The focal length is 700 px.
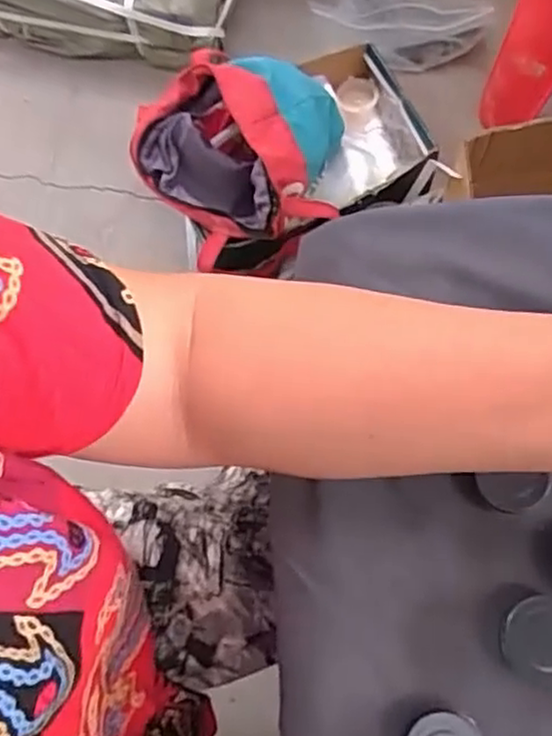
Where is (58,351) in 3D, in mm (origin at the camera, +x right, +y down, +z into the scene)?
(-77, -8, 267)

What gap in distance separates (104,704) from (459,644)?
16.8 centimetres

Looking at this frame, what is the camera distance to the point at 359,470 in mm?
299

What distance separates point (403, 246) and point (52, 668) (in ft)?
0.774

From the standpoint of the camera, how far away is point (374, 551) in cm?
31.8

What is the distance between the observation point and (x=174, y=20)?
0.872m

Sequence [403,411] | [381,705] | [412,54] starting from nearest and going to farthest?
[403,411] < [381,705] < [412,54]

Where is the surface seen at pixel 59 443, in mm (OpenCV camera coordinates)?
(-83, 28, 292)

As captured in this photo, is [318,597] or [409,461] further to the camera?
[318,597]

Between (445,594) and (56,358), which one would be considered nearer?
(56,358)

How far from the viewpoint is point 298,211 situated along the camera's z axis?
748mm

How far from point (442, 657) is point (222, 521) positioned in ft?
0.481

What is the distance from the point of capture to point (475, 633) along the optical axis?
11.97 inches

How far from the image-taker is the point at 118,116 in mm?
948

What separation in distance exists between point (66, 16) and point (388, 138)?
1.477ft

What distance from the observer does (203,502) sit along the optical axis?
0.419 meters

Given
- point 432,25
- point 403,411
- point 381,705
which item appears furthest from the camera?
point 432,25

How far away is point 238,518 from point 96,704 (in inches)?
4.20

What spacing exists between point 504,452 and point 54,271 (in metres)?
0.185

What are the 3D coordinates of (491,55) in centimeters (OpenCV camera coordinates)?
(31.8, -45.8, 94.8)

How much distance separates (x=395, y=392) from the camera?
0.266m

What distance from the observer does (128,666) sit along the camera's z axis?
0.378 metres

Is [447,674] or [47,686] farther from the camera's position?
[447,674]
